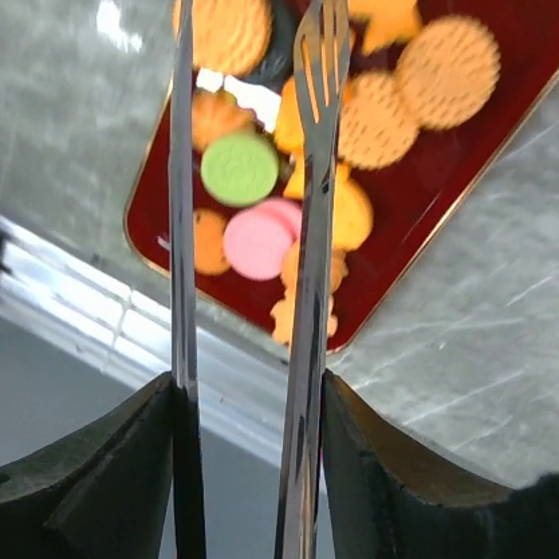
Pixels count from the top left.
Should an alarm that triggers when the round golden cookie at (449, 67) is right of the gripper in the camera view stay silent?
No

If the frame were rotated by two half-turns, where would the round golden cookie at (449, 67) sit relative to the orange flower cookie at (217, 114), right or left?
Right

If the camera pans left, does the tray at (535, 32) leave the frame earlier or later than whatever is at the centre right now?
Earlier

